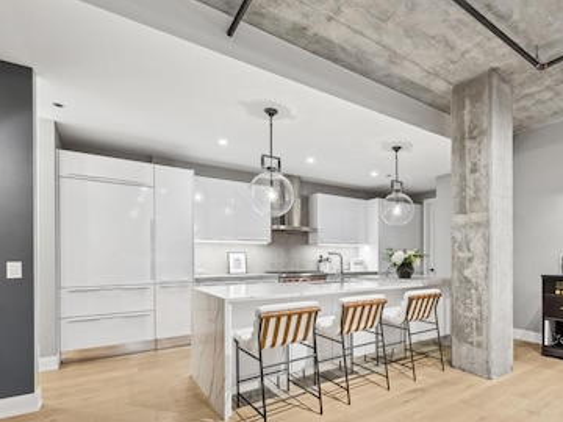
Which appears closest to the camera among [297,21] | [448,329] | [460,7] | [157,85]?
[460,7]

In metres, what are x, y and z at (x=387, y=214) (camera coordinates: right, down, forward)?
(1.36, 0.07, 4.20)

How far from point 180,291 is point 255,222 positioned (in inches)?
66.1

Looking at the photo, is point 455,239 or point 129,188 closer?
point 455,239

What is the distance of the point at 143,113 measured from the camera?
4347 millimetres

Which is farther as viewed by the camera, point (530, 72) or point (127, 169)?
point (127, 169)

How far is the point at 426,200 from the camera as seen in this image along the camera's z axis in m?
7.34

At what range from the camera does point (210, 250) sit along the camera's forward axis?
20.4 ft

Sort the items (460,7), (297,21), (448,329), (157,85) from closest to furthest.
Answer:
(460,7)
(297,21)
(157,85)
(448,329)

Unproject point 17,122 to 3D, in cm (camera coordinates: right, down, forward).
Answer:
(-205, -66, 347)

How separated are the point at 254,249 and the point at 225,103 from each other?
320 cm

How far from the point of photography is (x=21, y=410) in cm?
314

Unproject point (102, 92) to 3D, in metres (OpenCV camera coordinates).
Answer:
(-1.60, -1.06, 3.93)

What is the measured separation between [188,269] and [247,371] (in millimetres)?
2324

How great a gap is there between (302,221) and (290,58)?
4.00m

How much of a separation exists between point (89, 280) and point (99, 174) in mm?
1290

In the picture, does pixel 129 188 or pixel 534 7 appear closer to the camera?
pixel 534 7

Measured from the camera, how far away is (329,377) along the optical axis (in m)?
3.44

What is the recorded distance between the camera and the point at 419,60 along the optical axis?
3.40m

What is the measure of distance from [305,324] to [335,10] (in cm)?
245

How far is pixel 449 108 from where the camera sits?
435cm

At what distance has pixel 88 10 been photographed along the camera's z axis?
2.72 m

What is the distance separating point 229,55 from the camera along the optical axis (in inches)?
120
